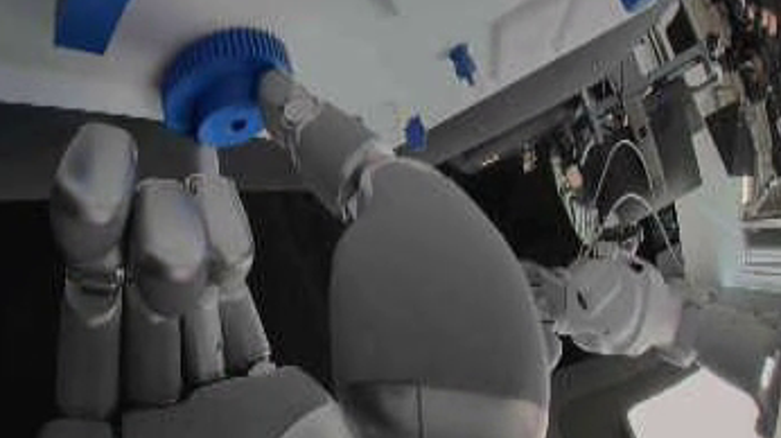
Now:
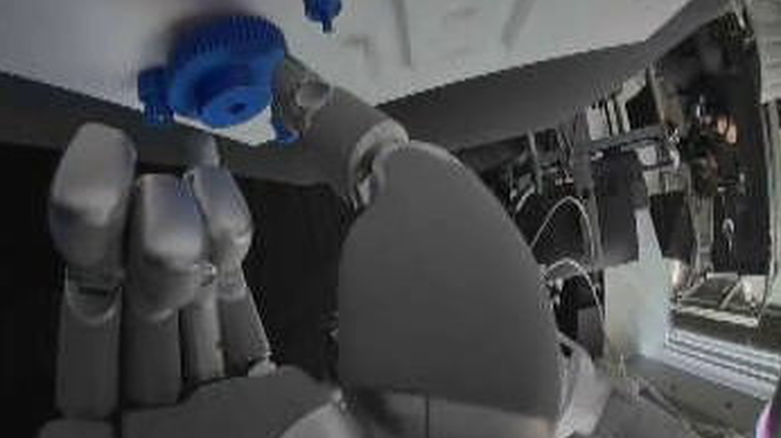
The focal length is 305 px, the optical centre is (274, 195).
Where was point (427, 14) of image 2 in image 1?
[510, 54]
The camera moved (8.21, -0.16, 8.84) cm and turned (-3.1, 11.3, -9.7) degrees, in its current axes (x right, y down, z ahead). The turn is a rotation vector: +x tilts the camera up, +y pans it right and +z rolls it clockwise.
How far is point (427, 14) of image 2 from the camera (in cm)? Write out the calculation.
Match in image 1: (510, 54)
Lens distortion: too large to triangulate
Estimated depth ≈ 12.0 cm
